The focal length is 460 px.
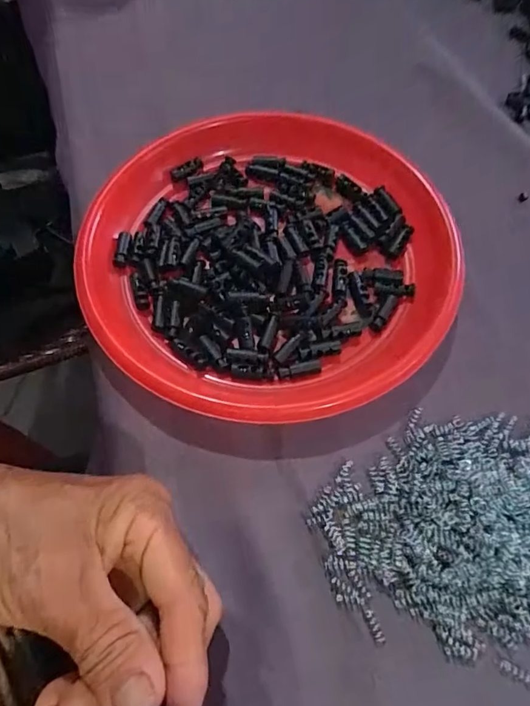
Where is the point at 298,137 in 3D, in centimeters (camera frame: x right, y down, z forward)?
(2.3, -15.3, 33.0)

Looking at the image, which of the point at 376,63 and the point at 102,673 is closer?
the point at 102,673

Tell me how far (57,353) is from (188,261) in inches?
9.60

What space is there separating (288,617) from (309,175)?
0.911 feet

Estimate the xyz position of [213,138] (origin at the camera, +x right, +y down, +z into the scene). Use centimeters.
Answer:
(-3.9, -15.6, 33.5)

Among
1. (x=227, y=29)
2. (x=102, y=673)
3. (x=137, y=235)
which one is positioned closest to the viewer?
(x=102, y=673)

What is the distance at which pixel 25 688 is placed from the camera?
0.238 m

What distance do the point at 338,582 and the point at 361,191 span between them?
24.7cm

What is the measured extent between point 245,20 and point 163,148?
0.998 ft

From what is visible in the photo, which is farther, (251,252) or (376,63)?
(376,63)

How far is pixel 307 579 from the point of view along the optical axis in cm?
22.2

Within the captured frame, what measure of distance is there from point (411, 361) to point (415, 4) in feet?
1.640

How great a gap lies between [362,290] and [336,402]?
8.2cm

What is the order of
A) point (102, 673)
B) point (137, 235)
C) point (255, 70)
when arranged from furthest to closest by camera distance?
point (255, 70)
point (137, 235)
point (102, 673)

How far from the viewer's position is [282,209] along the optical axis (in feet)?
1.040

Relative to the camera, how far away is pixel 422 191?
304mm

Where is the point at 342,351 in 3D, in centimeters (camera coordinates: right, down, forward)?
(4.5, -0.1, 27.3)

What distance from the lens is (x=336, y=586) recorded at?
0.722ft

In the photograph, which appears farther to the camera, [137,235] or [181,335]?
[137,235]

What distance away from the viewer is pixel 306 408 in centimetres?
23.9

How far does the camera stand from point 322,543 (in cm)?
22.9

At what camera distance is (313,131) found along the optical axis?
0.327 meters

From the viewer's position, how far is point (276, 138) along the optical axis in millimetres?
333
